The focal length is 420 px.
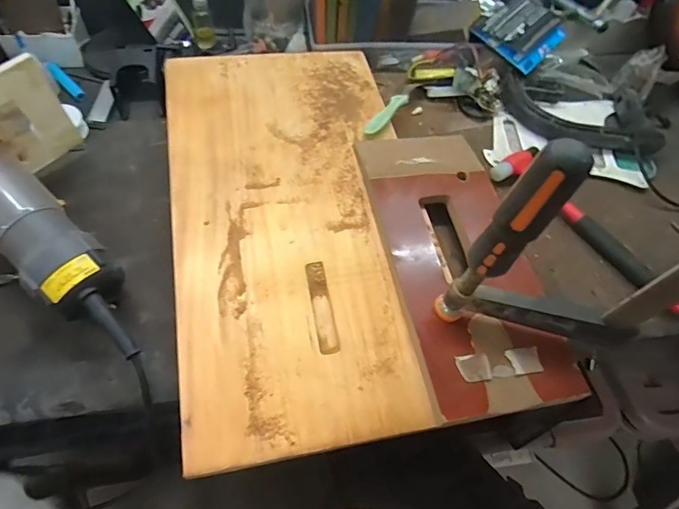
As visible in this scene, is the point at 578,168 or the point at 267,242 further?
the point at 267,242

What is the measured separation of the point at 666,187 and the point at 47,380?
2.760 ft

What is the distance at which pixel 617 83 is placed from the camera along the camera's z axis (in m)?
0.670

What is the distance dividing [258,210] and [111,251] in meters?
0.167

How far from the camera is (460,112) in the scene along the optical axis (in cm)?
64.0

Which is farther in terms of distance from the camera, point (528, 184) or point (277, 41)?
point (277, 41)

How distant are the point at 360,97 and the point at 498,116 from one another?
21.5cm

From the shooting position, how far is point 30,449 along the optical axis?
2.270 feet

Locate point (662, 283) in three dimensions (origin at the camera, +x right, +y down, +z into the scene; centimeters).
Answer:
(24.6, 2.2, 33.4)

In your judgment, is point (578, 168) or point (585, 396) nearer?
point (578, 168)

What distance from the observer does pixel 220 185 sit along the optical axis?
47.7 centimetres

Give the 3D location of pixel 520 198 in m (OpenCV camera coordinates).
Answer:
(0.119, -0.037, 0.284)

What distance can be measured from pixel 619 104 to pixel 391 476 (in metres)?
0.643

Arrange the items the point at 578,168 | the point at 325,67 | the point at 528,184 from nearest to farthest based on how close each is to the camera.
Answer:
the point at 578,168
the point at 528,184
the point at 325,67

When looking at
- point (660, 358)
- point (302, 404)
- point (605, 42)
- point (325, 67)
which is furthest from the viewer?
point (660, 358)

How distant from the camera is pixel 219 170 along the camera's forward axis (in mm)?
487

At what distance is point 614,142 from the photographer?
59.3 cm

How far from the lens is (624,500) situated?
3.585 ft

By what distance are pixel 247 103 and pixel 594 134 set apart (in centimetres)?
47.3

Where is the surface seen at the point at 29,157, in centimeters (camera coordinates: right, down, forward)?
(-37.0, -11.6, 47.7)

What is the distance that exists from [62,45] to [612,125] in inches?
32.16

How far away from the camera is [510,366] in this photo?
1.332 ft

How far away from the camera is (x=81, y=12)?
2.012 feet
